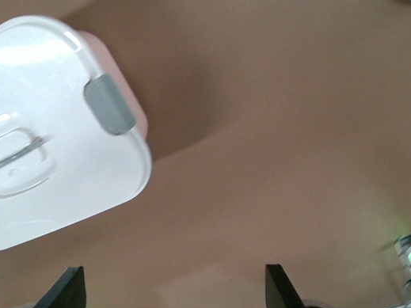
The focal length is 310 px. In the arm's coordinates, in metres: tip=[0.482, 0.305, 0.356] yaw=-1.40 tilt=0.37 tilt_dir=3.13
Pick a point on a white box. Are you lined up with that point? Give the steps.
White box: at (35, 166)
Spot straight below the gripper: (202, 92)
Error right in the picture ≈ -0.202 m
Error up in the picture ≈ -0.053 m
Picture right, in the arm's axes = (cos(yaw), sin(yaw)) = (cos(-1.40), sin(-1.40)) = (0.170, -0.985)
Picture up, in the arm's axes = (-sin(yaw), cos(yaw)) = (0.985, 0.170)
Move = error right * picture right + error up * picture up = -0.202 * (0.170, -0.985) + (-0.053) * (0.985, 0.170) = (-0.087, 0.190) m
Goal = tip + move = (0.482, 0.305) + (-0.087, 0.190) = (0.395, 0.495) m
Length of the move = sqrt((-0.087)^2 + 0.190^2) = 0.209 m
Lined up (within 0.02 m)? 0.209 >= 0.02, so no
